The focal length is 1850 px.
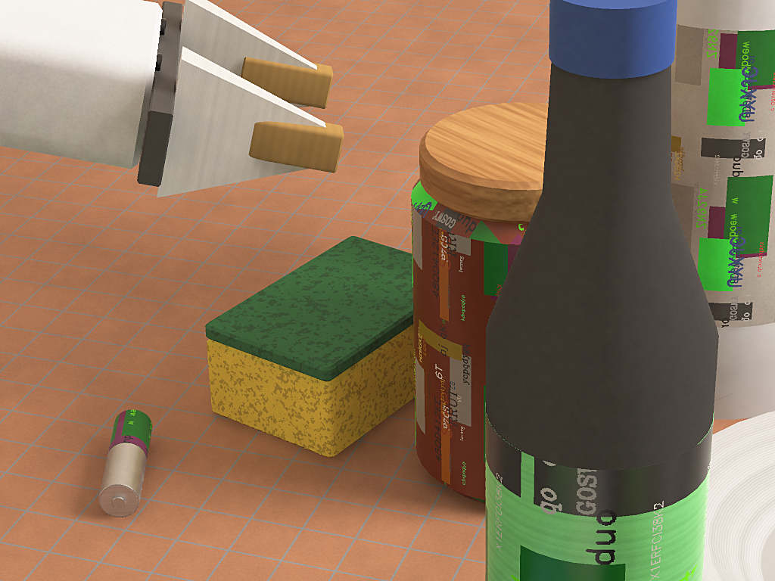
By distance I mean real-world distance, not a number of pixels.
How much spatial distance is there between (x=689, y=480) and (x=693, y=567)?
31 millimetres

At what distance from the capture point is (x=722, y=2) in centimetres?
62.2

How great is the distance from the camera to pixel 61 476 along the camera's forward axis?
67.4 centimetres

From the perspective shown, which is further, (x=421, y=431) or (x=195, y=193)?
(x=195, y=193)

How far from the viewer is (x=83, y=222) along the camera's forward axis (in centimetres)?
86.3

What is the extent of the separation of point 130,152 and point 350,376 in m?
0.214

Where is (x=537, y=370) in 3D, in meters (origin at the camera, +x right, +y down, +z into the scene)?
(0.037, 0.020, 0.458)

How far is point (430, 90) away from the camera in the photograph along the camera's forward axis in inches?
39.31

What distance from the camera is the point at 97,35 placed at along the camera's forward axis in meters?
0.480

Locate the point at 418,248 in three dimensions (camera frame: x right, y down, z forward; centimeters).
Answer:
(1.1, -1.4, 62.3)

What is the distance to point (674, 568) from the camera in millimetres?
485

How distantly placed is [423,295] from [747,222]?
0.123 metres

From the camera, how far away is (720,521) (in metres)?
0.620

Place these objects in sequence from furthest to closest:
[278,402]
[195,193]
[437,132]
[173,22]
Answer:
[195,193], [278,402], [437,132], [173,22]

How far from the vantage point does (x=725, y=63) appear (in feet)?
2.072

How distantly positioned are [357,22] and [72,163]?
0.242m
